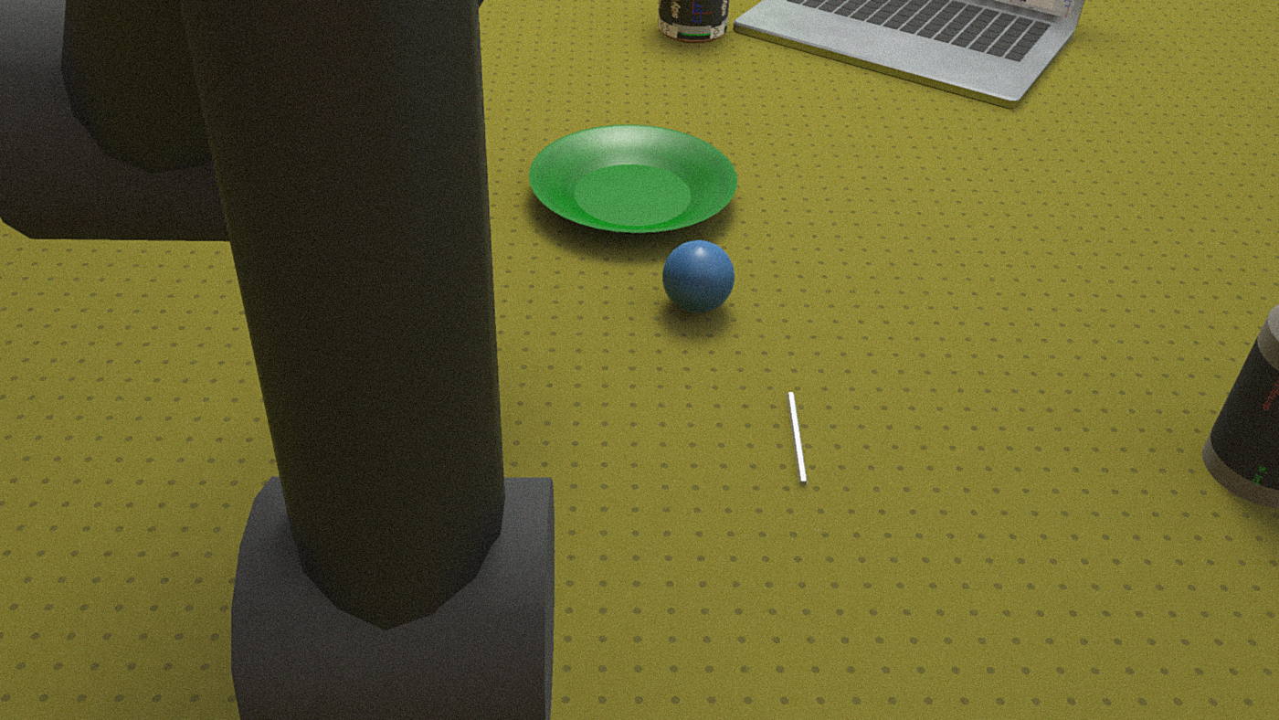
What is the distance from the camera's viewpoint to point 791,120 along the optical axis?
1.055 meters

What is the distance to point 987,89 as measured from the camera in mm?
1091

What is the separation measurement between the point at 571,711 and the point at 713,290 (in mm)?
330

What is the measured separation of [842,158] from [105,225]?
71.3 centimetres

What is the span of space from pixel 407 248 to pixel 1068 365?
0.623 meters

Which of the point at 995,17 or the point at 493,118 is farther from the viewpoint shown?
the point at 995,17

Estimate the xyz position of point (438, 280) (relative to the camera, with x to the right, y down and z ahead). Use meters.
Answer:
(-0.052, -0.021, 0.292)

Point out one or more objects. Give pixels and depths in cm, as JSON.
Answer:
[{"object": "laptop", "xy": [927, 39], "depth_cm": 117.6}, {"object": "plate", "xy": [633, 178], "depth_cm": 95.7}]

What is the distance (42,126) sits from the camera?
0.384m

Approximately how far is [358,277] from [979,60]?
3.267 ft

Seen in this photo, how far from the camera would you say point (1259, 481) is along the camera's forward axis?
682mm

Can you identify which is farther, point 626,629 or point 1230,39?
point 1230,39

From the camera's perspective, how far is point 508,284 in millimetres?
841

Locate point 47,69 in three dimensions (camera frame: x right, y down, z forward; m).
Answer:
(-0.202, -0.099, 0.383)

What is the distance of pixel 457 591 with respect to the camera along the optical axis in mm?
359

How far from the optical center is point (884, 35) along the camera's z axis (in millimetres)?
1181

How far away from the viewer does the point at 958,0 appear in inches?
49.60

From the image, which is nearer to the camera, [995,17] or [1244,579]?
[1244,579]
